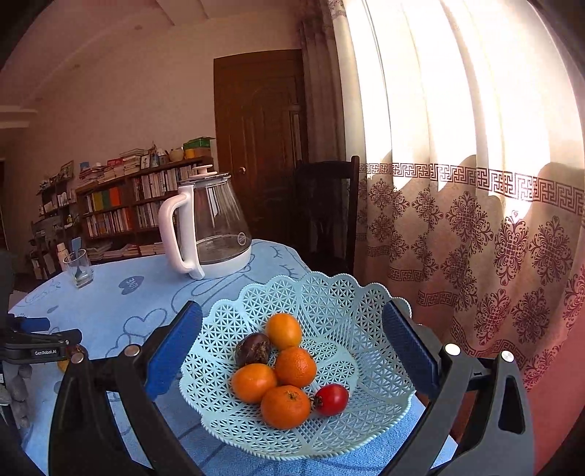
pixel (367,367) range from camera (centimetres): 18
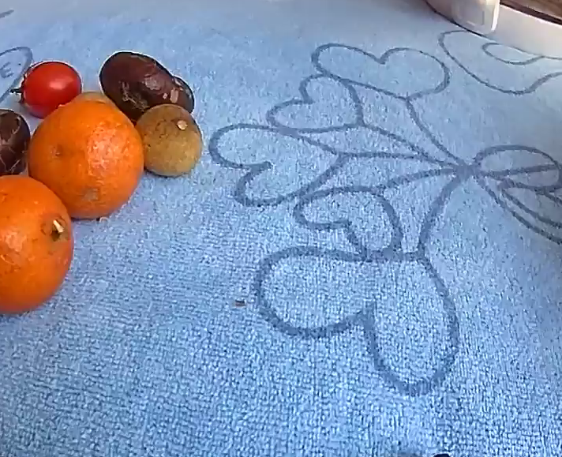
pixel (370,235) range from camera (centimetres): 16
